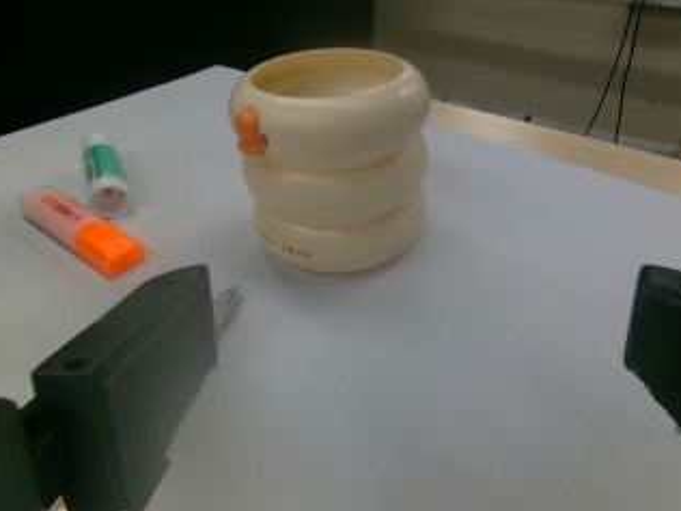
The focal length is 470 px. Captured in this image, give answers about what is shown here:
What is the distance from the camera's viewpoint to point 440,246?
27.4cm

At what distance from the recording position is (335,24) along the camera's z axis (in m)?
1.118

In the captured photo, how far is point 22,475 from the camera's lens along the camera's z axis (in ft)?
0.185

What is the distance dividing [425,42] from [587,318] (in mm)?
1386

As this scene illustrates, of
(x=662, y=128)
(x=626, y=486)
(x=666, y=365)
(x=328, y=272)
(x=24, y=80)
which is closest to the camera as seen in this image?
(x=666, y=365)

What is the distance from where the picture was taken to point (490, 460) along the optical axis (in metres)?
0.173

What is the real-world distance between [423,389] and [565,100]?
1314mm

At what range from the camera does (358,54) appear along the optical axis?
10.24 inches

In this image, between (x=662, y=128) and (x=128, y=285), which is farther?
(x=662, y=128)

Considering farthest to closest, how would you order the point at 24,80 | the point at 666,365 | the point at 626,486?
the point at 24,80 → the point at 626,486 → the point at 666,365

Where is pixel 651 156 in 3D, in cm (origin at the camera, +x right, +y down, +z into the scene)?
(26.8, -8.5, 38.1)

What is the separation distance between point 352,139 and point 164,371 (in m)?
0.156

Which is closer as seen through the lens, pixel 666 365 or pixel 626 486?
pixel 666 365

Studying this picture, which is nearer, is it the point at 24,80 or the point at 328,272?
the point at 328,272

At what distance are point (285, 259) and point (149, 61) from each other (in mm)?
674

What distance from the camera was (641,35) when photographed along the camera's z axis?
108.5 centimetres

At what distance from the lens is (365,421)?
0.627 feet

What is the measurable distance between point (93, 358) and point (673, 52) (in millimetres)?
1409

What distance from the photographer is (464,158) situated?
0.354 metres

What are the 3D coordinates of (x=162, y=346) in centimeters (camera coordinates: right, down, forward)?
(-2.7, 1.4, 7.4)

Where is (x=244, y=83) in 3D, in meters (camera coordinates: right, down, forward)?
(-0.046, -0.084, 0.231)

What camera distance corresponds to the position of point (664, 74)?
3.623 ft

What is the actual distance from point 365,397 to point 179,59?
0.796 meters
